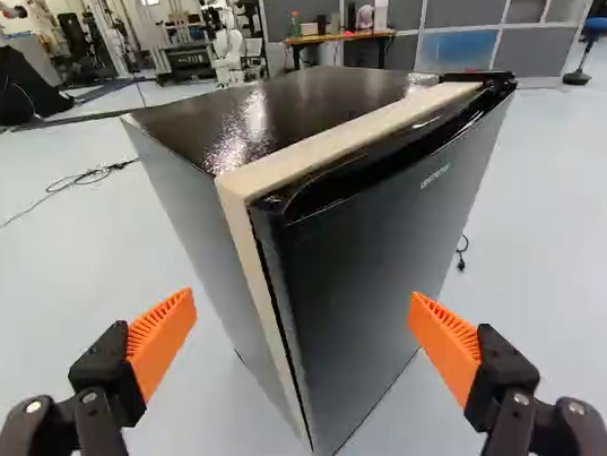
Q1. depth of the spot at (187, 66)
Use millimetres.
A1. It's 4873 mm away.

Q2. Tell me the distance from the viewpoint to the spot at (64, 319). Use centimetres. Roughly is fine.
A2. It's 109 cm away.

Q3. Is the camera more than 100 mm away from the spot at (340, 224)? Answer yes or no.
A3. Yes

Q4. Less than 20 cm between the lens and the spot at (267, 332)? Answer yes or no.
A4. No

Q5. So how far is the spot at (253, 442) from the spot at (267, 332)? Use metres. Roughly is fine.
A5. Roughly 0.57 m in a straight line.

